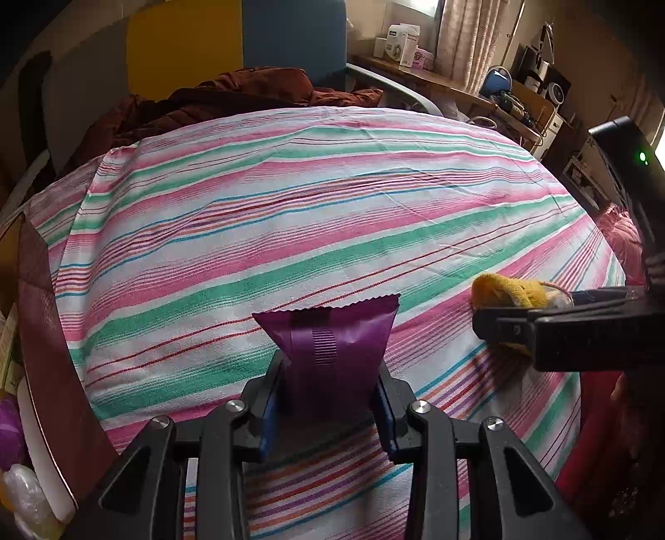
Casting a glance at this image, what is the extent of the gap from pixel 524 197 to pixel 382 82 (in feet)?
1.928

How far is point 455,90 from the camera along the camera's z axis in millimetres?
650

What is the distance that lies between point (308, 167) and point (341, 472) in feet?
0.771

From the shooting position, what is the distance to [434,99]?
0.782m

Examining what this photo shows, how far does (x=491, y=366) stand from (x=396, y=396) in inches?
3.69

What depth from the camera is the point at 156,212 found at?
167mm

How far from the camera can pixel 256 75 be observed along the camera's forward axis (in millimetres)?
345

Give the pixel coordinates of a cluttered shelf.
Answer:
(399, 46)

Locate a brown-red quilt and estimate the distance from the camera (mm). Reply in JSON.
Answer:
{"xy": [249, 92], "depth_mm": 344}

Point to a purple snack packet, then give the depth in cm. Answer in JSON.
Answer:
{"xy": [333, 332], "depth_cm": 8.5}

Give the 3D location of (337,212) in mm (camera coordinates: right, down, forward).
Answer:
(8, -60, 190)

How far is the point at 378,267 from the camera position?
0.166 m

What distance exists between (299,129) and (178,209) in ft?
0.593

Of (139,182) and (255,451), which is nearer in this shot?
(255,451)

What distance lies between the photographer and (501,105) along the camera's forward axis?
3.350 feet

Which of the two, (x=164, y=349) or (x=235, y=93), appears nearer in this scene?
(x=164, y=349)

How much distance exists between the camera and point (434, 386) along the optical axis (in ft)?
0.407

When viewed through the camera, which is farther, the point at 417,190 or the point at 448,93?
the point at 448,93

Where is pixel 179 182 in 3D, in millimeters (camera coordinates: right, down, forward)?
(-134, -98, 190)

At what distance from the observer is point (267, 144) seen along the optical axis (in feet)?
0.772

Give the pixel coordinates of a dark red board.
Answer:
(50, 332)
